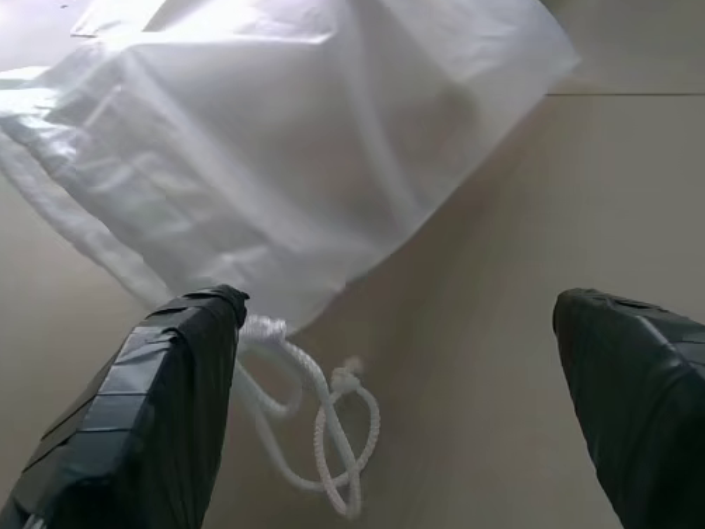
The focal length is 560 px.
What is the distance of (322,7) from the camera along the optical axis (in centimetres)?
16.8

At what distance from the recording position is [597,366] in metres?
0.087

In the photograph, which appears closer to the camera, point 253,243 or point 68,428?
point 68,428

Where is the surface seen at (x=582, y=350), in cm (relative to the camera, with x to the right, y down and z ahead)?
(3.8, 1.4, 9.3)

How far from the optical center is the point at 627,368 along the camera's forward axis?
0.077 m

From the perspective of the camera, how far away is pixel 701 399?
0.205 feet

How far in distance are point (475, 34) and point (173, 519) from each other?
0.577 ft

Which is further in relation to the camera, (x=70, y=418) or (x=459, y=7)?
(x=459, y=7)

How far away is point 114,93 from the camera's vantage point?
6.08 inches

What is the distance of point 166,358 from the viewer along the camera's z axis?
6.8 cm

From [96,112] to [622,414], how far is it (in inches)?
5.79

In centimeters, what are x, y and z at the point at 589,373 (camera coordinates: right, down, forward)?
(3.8, 1.8, 9.0)

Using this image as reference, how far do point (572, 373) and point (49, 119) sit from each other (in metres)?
0.150

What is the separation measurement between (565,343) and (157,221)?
9.7cm

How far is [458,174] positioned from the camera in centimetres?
18.5

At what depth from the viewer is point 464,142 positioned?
0.185 m

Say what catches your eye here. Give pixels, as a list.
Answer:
- drawstring bag [305,128]

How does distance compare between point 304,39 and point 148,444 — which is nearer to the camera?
point 148,444
